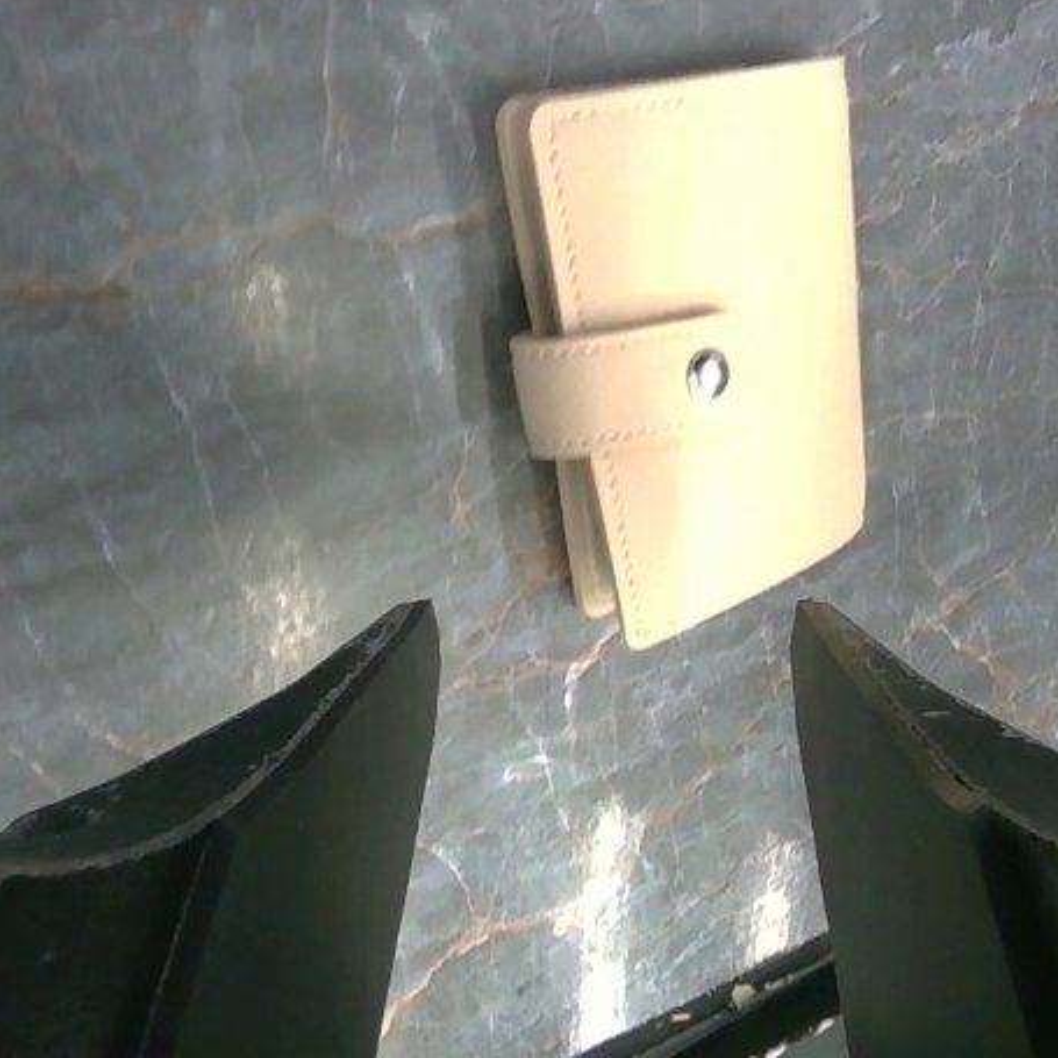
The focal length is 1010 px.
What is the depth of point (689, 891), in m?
0.262
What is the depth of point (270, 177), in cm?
15.9
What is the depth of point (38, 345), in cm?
14.7
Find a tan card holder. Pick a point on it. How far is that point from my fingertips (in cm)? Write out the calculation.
Where the fingertips would meet: pixel (614, 629), depth ~ 14.9 cm
Tan card holder: pixel (675, 180), depth ~ 18.1 cm
Ahead = object depth - fingertip depth = 18.1 - 14.9 = 3.2 cm
Right of the fingertips ~ 1.1 cm
Down from the fingertips ~ -7.7 cm
Total distance = sqrt(ahead**2 + right**2 + down**2) = sqrt(3.2**2 + 1.1**2 + (-7.7)**2) = 8.4 cm
